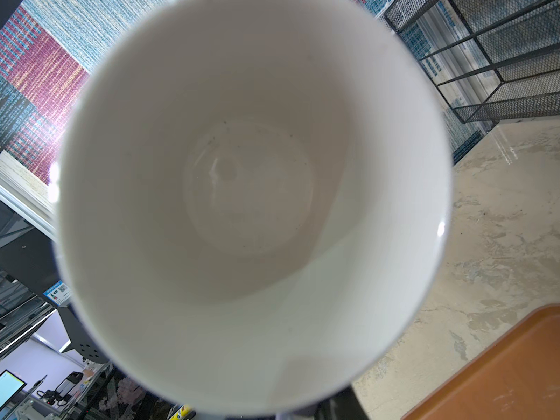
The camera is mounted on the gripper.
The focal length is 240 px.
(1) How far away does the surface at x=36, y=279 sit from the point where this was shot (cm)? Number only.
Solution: 71.8
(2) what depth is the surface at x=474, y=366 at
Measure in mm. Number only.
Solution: 280
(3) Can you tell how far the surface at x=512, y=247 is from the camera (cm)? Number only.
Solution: 34.6
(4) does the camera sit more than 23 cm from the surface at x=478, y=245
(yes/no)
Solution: Yes
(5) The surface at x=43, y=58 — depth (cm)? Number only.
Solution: 57.0
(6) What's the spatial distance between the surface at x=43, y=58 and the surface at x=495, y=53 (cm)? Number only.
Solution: 101.6
